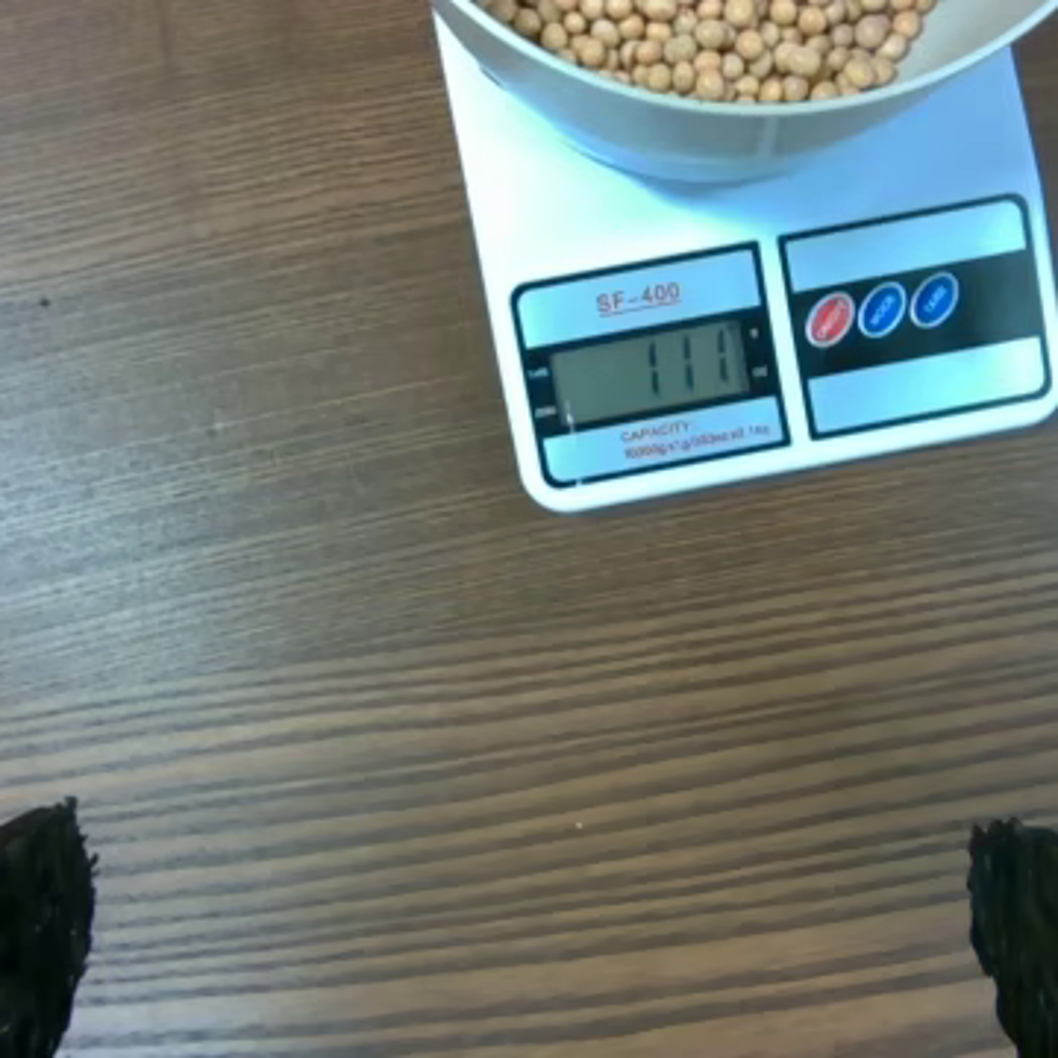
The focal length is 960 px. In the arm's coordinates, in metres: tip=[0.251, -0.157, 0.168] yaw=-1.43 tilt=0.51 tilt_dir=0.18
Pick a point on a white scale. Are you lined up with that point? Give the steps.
White scale: pixel (797, 321)
Going straight down, the gripper lands at: (563, 684)
Offset right in the picture ≈ 0.062 m
Offset up in the picture ≈ 0.100 m
Picture right, in the arm's axes = (cos(yaw), sin(yaw)) = (cos(-1.43), sin(-1.43)) = (0.140, -0.990)
Picture up, in the arm's axes = (-sin(yaw), cos(yaw)) = (0.990, 0.140)
Move = offset right · picture right + offset up · picture up = 0.062 · (0.140, -0.990) + 0.100 · (0.990, 0.140) = (0.108, -0.047) m
Target = tip + move = (0.251, -0.157) + (0.108, -0.047) = (0.359, -0.204) m
Distance to move = √(0.108² + (-0.047)²) = 0.118 m
Lined up (within 0.02 m)? 0.118 ≥ 0.02, so no
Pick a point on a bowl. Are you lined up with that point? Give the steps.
Bowl: pixel (665, 136)
Going straight down, the gripper lands at: (563, 684)
Offset right in the picture ≈ 0.020 m
Offset up in the picture ≈ 0.119 m
Picture right, in the arm's axes = (cos(yaw), sin(yaw)) = (cos(-1.43), sin(-1.43)) = (0.140, -0.990)
Picture up, in the arm's axes = (-sin(yaw), cos(yaw)) = (0.990, 0.140)
Move = offset right · picture right + offset up · picture up = 0.020 · (0.140, -0.990) + 0.119 · (0.990, 0.140) = (0.121, -0.003) m
Target = tip + move = (0.251, -0.157) + (0.121, -0.003) = (0.372, -0.160) m
Distance to move = √(0.121² + (-0.003)²) = 0.121 m
Lined up (within 0.02 m)? 0.121 ≥ 0.02, so no
